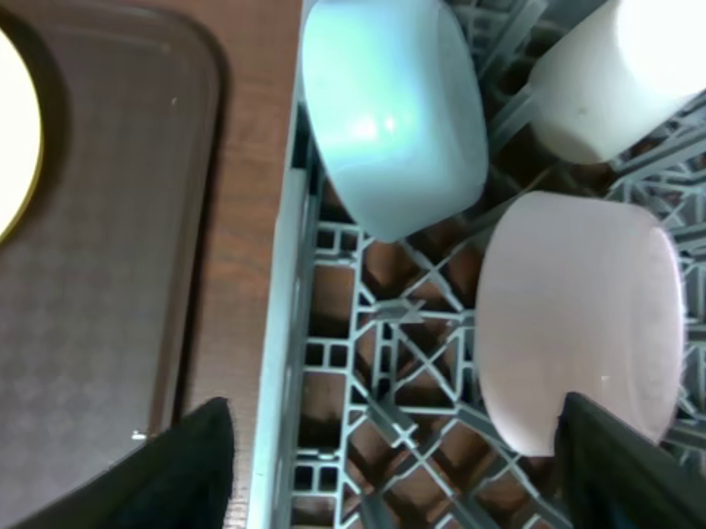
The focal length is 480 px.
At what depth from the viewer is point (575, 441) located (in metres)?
0.083

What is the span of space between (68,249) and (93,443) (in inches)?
4.26

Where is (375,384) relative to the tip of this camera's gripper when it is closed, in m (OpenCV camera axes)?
(0.007, 0.034, 0.179)

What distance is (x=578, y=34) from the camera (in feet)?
0.725

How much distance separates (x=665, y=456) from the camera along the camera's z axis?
0.066 meters

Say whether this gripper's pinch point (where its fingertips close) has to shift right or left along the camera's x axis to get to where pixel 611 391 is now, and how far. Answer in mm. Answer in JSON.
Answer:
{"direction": "right", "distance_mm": 86}

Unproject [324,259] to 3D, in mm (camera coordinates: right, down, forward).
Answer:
(-16, -3, 280)

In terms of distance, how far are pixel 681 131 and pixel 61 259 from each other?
15.59 inches

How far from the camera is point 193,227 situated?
28.5cm

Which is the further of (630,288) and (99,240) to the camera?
(99,240)

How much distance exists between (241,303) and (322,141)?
133mm

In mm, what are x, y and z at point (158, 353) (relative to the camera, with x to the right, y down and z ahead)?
(-109, 50, 277)

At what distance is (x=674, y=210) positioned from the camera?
0.297 metres

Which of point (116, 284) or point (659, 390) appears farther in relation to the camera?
point (116, 284)

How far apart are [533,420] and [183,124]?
0.251 meters

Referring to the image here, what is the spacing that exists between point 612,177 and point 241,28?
0.848 feet

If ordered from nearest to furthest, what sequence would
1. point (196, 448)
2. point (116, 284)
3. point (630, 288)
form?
point (196, 448) < point (630, 288) < point (116, 284)

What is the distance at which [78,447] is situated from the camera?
26.8 centimetres

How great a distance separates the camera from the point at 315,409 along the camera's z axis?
0.283m

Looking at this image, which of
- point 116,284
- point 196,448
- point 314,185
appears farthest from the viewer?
point 116,284

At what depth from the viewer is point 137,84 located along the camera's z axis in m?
0.292

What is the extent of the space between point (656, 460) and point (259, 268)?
245mm

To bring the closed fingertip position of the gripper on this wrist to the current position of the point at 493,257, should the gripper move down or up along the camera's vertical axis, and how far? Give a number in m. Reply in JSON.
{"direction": "up", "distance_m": 0.037}

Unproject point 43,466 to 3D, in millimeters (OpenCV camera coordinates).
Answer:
(-165, 108, 265)

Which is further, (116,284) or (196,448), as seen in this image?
(116,284)

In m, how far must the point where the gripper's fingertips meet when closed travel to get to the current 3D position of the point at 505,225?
0.113

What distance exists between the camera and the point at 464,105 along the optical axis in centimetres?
20.4
